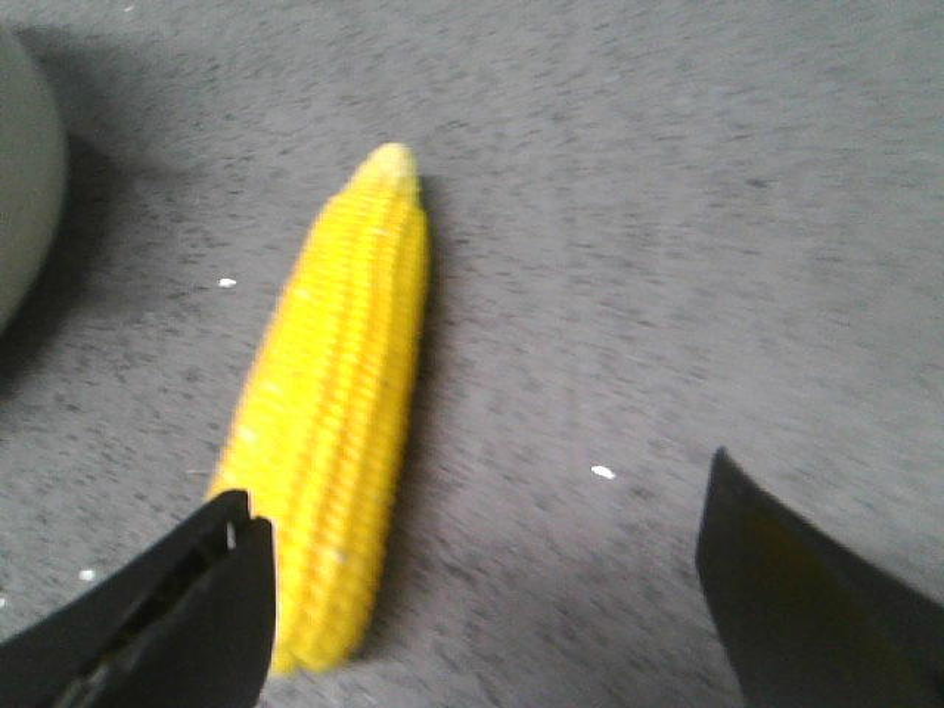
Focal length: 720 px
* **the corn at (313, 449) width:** 5 cm
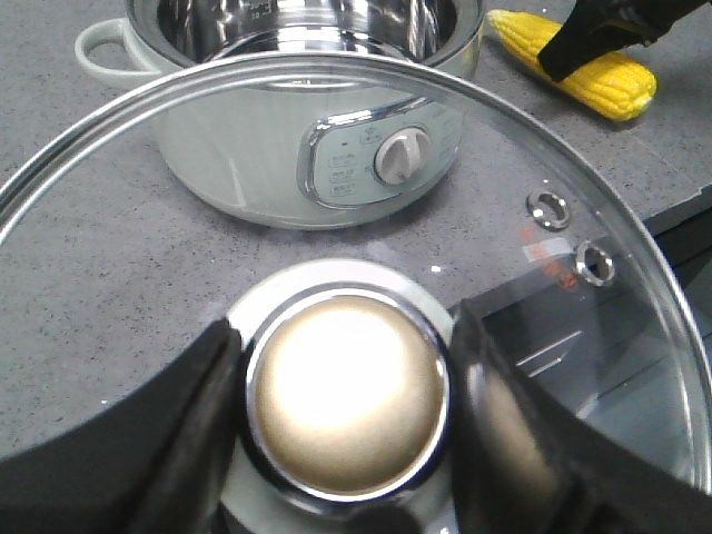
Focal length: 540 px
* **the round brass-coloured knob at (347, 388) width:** 4 cm
